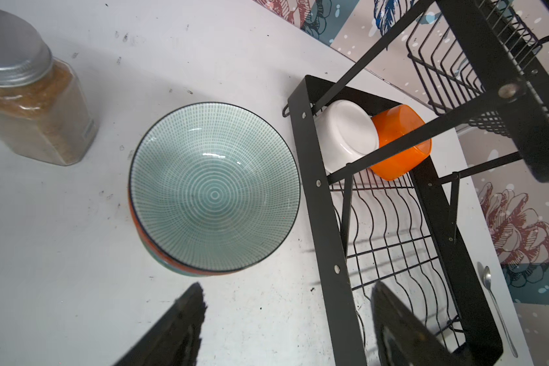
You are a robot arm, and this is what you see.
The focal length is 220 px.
the teal bowl seen at [214, 184] breadth:
114 millimetres
Distance (the teal bowl seen at [214, 184], the spice jar seen at [28, 97]):
127 millimetres
farthest of the spice jar seen at [28, 97] and the orange bowl seen at [397, 120]:
the orange bowl
the dish rack seen at [384, 228] camera depth:
390 millimetres
